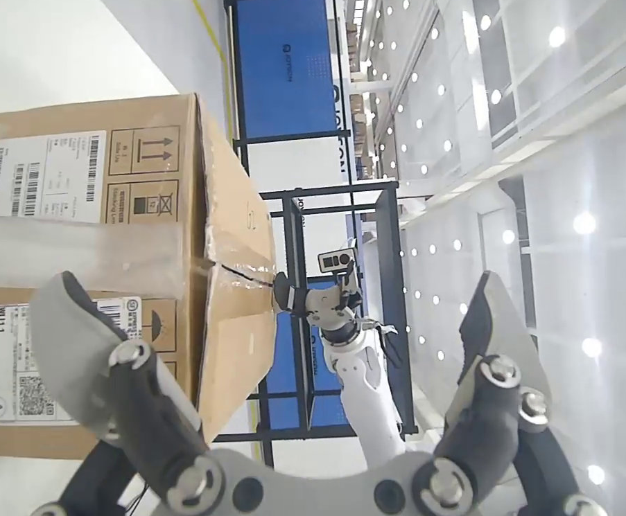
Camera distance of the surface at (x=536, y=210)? 4.844 metres
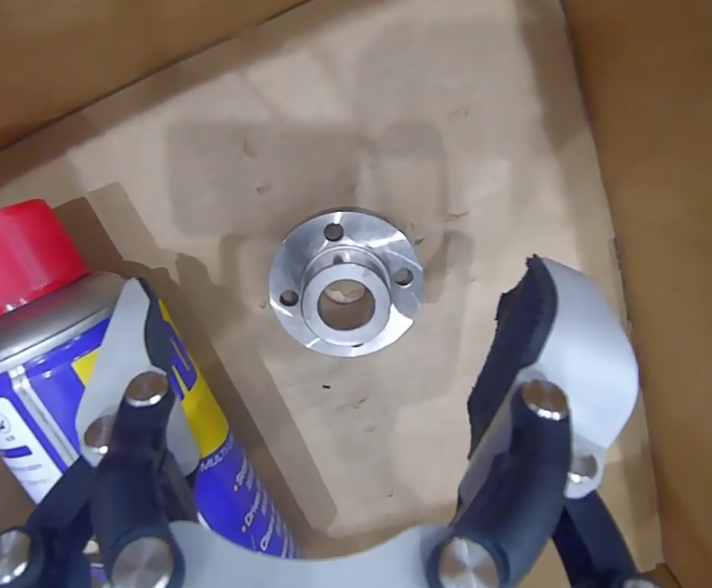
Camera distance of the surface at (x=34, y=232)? 0.115 metres
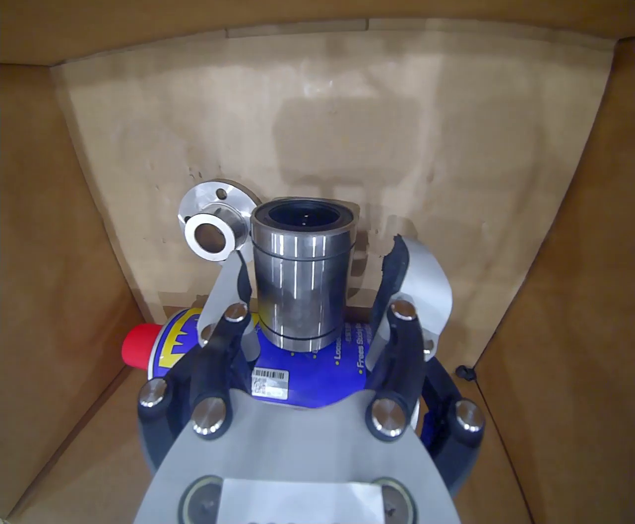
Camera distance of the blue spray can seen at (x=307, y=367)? 0.129 metres
